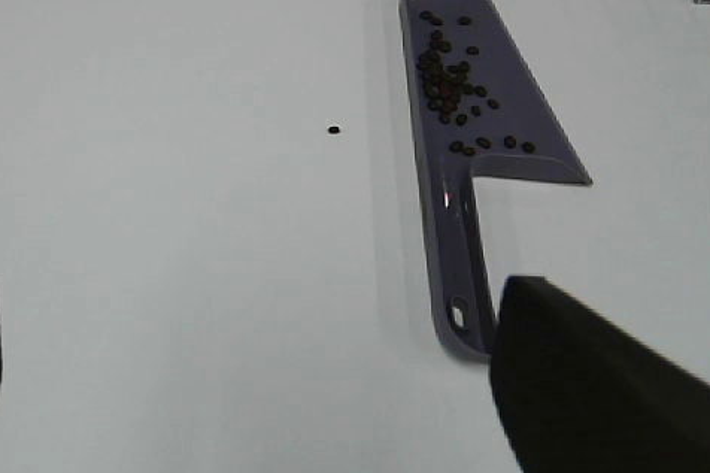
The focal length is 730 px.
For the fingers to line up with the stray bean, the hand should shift 6.1 cm to the right.
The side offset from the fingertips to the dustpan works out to 15.8 cm to the right.
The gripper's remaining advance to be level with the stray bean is 36.9 cm.
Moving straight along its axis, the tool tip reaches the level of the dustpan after 39.0 cm.
